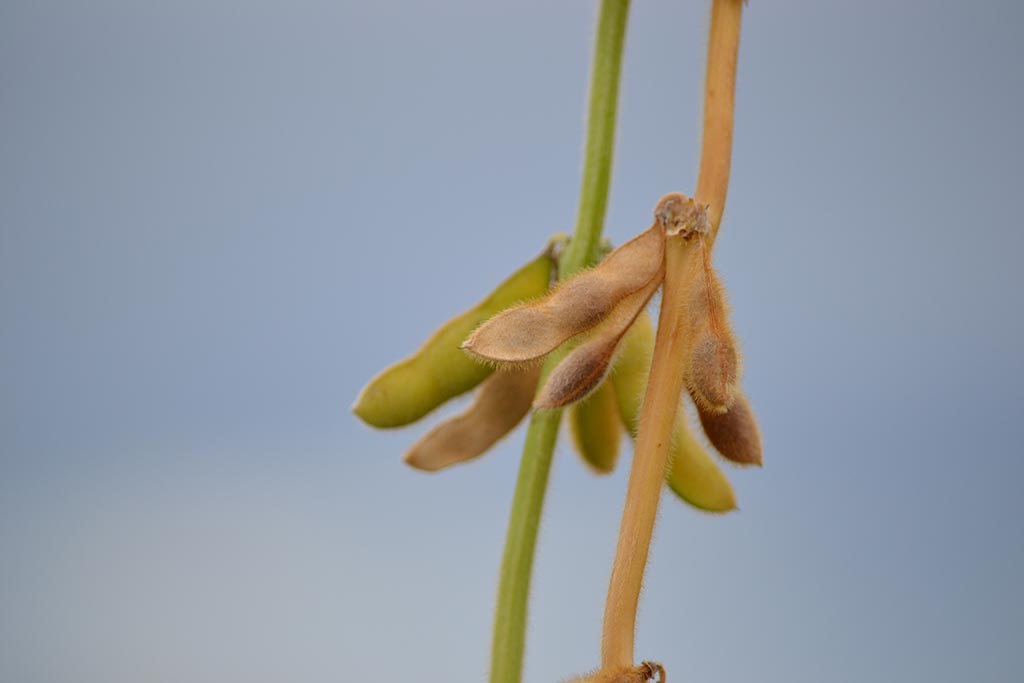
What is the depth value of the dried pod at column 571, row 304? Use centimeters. 35.2 cm
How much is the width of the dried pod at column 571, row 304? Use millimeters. 9 mm
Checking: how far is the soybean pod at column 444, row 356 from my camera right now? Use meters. 0.430 m
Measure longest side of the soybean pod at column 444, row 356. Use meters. 0.052 m
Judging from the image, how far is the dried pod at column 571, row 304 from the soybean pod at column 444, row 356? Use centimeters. 8.2 cm
